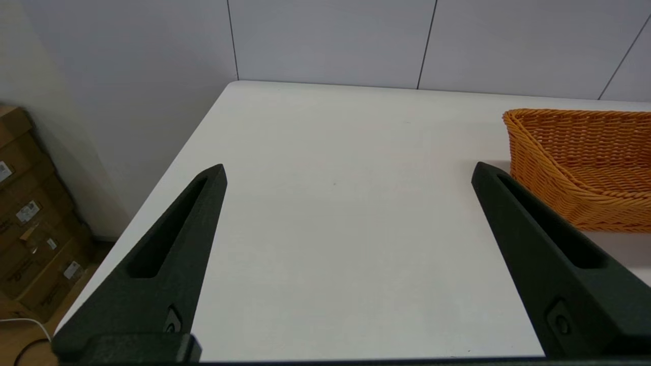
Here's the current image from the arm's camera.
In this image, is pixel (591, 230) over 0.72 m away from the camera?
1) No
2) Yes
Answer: 1)
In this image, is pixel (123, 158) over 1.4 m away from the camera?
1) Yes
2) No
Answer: 2)
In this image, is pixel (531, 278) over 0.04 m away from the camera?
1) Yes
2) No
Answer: 1)
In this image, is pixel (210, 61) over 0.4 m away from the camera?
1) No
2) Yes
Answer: 2)
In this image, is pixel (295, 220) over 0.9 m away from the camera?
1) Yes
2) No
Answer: 2)
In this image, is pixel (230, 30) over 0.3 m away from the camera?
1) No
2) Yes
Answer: 2)
